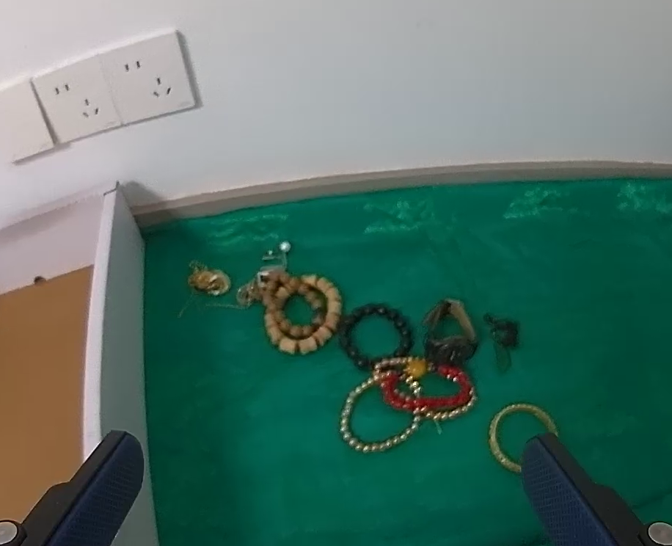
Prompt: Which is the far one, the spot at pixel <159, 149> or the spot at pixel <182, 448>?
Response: the spot at pixel <159, 149>

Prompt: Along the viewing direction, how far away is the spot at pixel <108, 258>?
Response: 394 mm

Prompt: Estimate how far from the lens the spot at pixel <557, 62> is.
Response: 465 mm

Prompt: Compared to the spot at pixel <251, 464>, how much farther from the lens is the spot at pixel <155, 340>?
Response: 87 mm

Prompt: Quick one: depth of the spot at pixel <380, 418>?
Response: 386 mm

